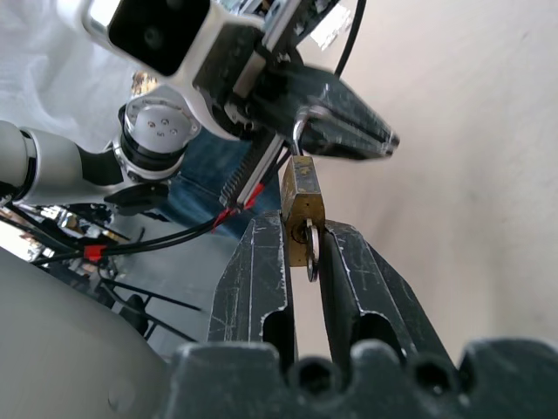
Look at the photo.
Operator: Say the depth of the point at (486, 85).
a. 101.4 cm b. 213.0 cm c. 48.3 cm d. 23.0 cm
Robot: d
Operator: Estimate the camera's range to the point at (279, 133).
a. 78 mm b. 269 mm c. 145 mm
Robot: c
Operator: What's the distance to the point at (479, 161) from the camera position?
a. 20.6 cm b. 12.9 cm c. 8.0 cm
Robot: a
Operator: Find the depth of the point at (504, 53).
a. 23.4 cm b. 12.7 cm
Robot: a
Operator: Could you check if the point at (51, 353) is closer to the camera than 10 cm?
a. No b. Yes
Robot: a
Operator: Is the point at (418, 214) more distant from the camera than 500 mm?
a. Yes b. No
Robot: b
